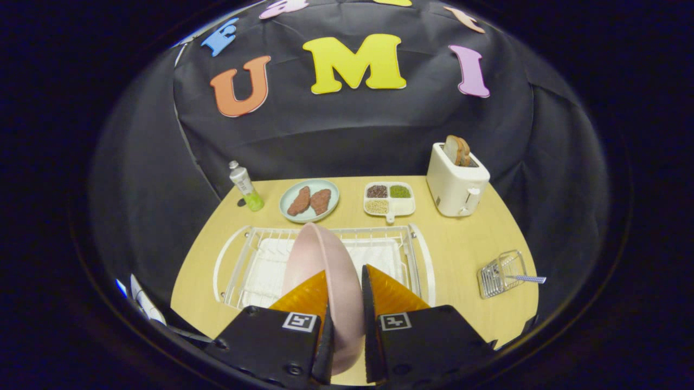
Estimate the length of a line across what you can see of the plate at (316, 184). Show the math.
Actual size ≈ 20.9 cm
Edge pixels: (280, 208), (339, 193)
Size in pixels = √((339 - 280)² + (208 - 193)²) = 61 px
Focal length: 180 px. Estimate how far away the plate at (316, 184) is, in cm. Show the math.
Distance from the camera = focal length × actual size / size in pixels = 180 × 20.9 / 61 = 61.7 cm
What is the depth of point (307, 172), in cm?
75.0
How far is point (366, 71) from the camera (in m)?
0.436
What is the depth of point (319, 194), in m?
0.586
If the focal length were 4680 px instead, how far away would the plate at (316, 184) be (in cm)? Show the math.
Distance from the camera = focal length × actual size / size in pixels = 4680 × 20.9 / 61 = 1603.5 cm
